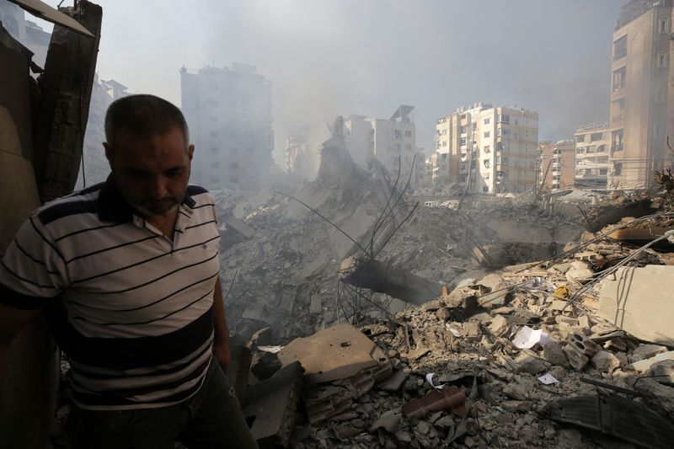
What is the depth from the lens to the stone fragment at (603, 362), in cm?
306.4
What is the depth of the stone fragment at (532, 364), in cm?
309.0
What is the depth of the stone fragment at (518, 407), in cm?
255.3
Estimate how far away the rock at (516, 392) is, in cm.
272.7
